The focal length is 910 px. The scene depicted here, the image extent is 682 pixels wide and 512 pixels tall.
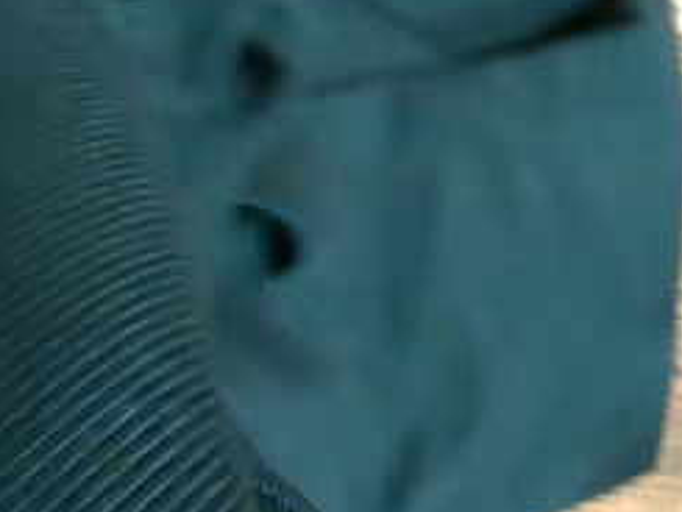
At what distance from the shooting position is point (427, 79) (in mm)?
280

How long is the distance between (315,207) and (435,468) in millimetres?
100

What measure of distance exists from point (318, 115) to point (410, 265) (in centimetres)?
5.6

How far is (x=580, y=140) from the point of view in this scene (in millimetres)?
317

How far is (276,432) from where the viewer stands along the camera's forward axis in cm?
26.4

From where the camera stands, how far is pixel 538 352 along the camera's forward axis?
1.034 feet

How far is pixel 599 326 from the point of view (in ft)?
1.09

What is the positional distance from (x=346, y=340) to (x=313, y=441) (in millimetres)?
32

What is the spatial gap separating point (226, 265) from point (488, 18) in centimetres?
12.2

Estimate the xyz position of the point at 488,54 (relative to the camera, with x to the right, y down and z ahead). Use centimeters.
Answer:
(4.8, -6.5, 29.7)

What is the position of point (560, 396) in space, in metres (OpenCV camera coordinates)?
(0.080, 0.051, 0.325)

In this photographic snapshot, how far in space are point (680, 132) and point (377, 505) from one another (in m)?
0.18

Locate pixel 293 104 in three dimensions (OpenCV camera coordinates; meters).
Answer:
(-0.013, -0.042, 0.255)

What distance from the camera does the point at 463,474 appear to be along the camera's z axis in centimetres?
30.5

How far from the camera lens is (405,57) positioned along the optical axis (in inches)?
10.95

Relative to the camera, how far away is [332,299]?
270 millimetres

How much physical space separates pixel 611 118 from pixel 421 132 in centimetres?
8.5

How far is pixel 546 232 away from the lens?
31.2cm
